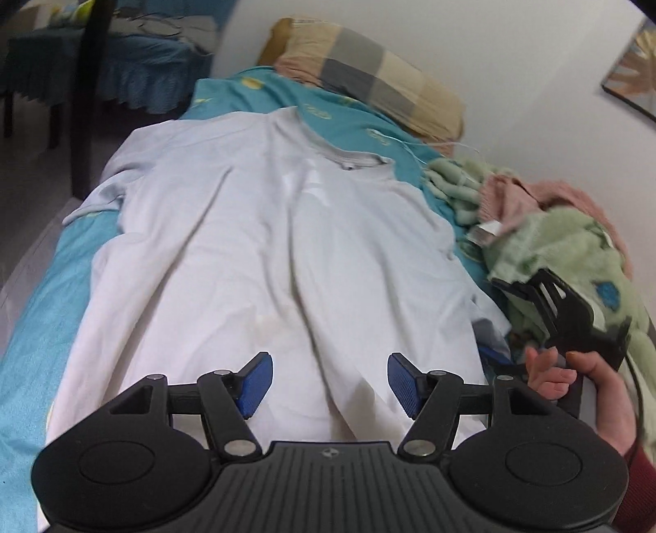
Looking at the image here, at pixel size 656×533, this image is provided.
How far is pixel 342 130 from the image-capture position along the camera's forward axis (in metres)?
0.617

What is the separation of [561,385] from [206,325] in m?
0.286

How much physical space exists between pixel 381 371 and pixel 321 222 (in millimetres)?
159

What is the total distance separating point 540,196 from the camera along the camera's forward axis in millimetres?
565

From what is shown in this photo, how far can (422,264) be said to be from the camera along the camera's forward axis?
1.193ft

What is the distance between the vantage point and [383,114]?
0.837m

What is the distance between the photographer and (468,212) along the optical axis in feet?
2.157

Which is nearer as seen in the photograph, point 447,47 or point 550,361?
point 550,361

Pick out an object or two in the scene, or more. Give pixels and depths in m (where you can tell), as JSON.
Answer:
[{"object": "pink knit", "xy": [532, 196], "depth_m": 0.572}, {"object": "fluffy green fleece garment", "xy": [574, 255], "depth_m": 0.378}, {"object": "pale lavender-white T-shirt", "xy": [279, 246], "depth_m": 0.279}, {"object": "teal bedsheet", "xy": [37, 327]}, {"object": "checked pillow", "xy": [369, 69], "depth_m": 0.790}]

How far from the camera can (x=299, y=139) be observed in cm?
41.5

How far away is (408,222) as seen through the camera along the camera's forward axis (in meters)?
0.403

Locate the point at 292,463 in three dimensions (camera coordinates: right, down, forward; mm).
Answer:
(-8, 36, 55)

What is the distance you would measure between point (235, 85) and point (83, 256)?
488mm

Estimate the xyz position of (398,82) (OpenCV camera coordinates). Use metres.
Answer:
(0.223, -0.679, 0.831)

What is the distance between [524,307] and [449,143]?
2.559 ft

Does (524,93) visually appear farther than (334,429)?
Yes

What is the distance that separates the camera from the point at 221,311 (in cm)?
21.8

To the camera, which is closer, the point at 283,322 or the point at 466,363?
the point at 283,322
